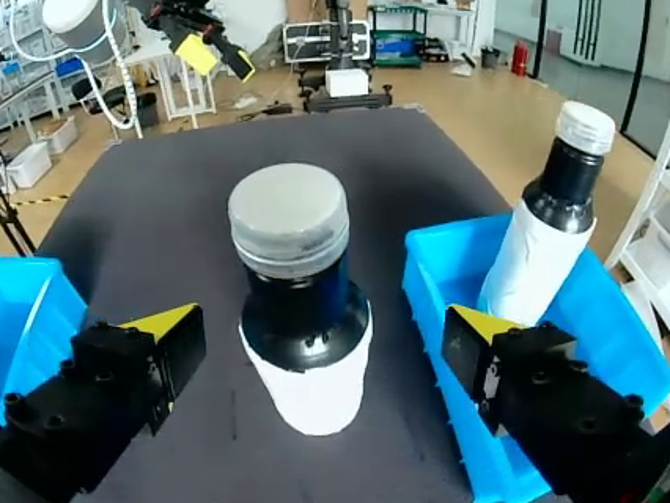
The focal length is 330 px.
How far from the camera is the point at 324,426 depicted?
0.686 feet

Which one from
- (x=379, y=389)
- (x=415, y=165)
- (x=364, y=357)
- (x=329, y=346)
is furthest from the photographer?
(x=415, y=165)

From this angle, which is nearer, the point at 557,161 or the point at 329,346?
the point at 329,346

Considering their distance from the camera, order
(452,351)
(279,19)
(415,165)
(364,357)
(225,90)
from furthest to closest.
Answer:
(279,19) > (225,90) > (415,165) > (364,357) > (452,351)

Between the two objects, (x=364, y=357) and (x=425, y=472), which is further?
(x=425, y=472)

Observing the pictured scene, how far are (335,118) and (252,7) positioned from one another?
3.572m

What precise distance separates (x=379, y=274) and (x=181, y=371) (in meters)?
0.265

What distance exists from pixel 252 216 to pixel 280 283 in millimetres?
24

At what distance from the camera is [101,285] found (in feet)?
1.032

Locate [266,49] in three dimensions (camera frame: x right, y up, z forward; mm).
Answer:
(-797, 2261, 3213)

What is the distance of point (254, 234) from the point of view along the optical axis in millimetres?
98

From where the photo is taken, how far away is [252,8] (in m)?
2.977

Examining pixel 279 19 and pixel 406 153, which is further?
pixel 279 19

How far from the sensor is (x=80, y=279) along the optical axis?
31.7 centimetres

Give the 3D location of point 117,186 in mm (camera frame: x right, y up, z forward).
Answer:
(-358, 92, 455)

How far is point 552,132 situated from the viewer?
85.58 inches

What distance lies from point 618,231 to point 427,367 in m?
1.888

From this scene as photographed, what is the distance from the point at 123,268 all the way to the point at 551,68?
4.314m

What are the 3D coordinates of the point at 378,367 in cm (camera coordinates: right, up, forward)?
(3.5, -9.7, 26.5)

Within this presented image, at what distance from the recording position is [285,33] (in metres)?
2.794

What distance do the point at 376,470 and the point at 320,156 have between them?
0.436 m

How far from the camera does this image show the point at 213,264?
350 millimetres

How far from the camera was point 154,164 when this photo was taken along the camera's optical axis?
49.9 cm
